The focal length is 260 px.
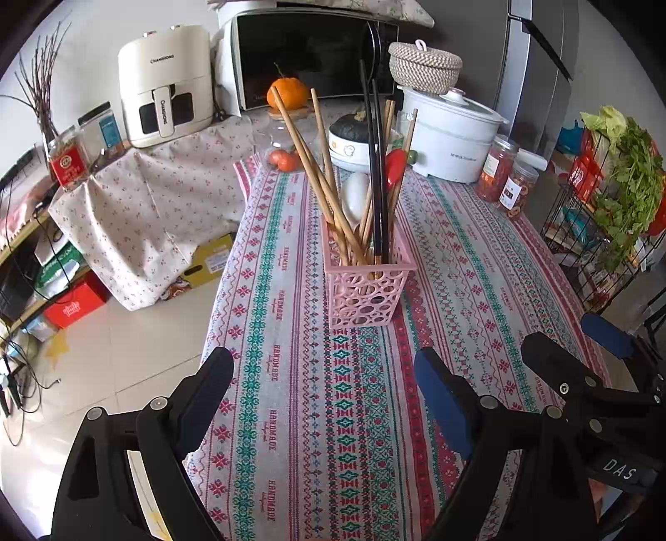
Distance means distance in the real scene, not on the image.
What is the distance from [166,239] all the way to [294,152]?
0.387 m

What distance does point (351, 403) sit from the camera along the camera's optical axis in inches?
8.89

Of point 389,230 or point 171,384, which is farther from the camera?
point 171,384

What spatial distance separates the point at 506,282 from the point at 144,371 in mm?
826

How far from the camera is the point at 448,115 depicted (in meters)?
0.366

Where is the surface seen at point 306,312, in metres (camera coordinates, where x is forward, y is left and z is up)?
(0.293, 0.022, -0.036)

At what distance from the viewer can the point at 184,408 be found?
0.212 ft

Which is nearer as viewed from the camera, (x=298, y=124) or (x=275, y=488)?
(x=275, y=488)

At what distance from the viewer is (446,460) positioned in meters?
0.180

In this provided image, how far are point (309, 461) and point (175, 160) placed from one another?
636mm

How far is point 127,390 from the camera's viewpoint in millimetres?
489

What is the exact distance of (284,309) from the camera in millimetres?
294

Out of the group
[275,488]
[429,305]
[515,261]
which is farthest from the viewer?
[515,261]

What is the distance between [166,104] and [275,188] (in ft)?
1.027

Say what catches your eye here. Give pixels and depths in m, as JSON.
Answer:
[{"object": "white spoon", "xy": [355, 196], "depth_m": 0.233}, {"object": "patterned tablecloth", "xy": [291, 374], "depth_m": 0.245}, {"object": "pink basket", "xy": [366, 287], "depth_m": 0.229}, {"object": "red utensil", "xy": [395, 167], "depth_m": 0.216}, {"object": "tiled floor", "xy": [125, 354], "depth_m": 0.550}]

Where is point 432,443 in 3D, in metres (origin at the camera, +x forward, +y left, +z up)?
(0.193, -0.103, -0.156)

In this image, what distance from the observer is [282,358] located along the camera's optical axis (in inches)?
10.08

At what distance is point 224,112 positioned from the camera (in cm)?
51.7
